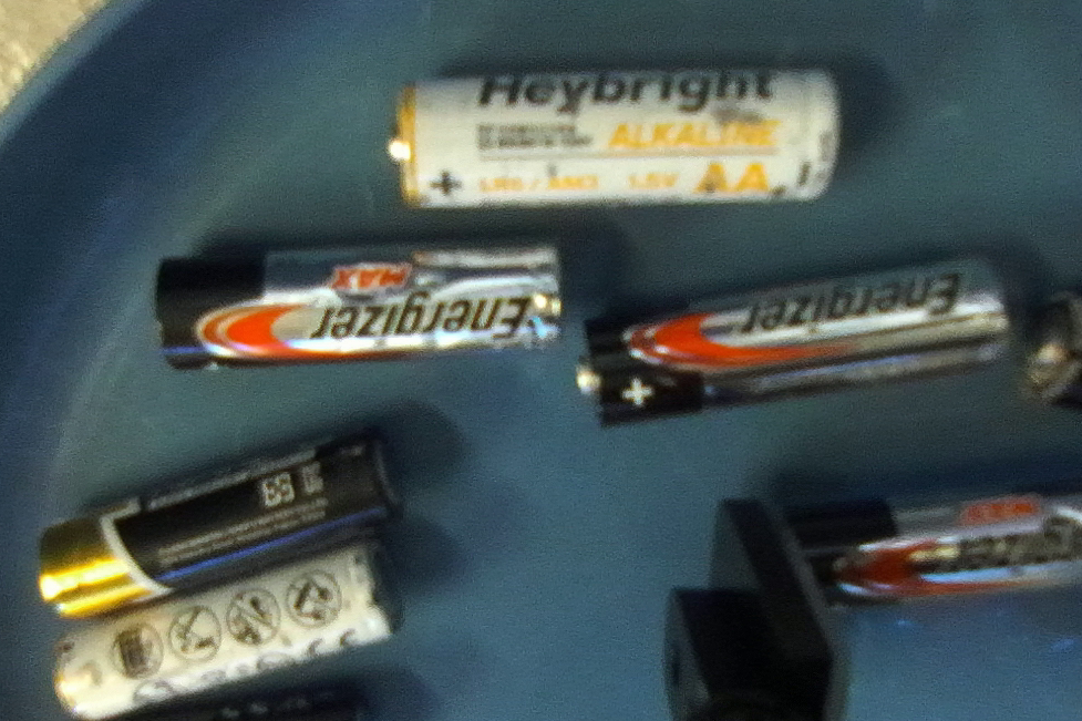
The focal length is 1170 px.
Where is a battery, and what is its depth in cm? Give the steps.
Pixel: (718, 134)
Endpoints: (391, 141), (838, 132)
Apparent size = sqrt((838 - 391)^2 + (141 - 132)^2) = 447 px
Real size: about 4.9 cm
Depth = focal length * real size / apparent size = 1170 * 4.9 / 447 = 12.8 cm
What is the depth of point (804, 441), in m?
0.160
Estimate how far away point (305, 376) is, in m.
0.157
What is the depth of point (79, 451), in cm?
16.1
